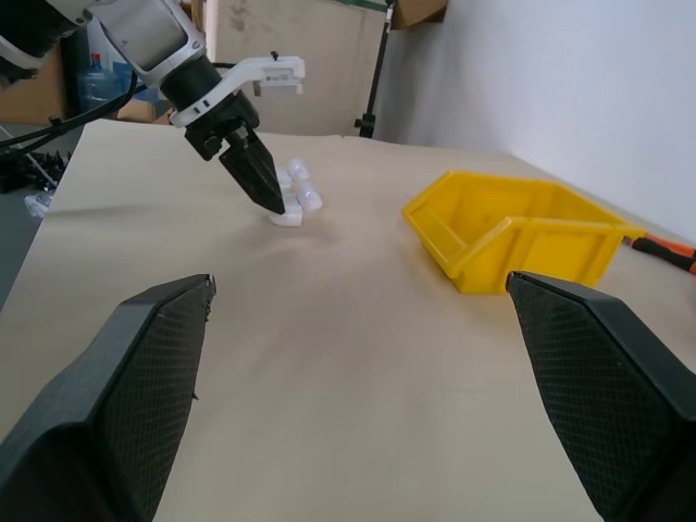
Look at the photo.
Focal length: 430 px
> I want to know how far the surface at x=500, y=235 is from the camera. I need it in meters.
0.333
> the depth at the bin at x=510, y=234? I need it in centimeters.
33.8
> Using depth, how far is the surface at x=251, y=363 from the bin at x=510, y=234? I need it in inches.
8.7
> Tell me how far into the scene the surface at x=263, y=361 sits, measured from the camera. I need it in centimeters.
25.8
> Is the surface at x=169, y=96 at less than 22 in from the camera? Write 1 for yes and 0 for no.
1
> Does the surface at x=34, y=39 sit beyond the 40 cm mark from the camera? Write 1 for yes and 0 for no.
0
